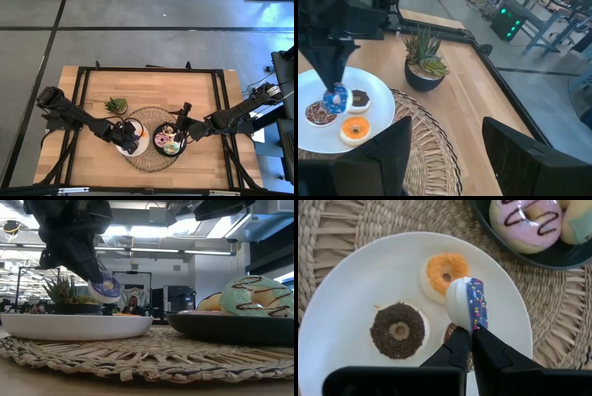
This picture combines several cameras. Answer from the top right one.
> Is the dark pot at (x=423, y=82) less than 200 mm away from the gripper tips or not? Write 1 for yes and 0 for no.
0
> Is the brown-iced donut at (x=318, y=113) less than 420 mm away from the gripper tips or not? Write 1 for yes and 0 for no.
1
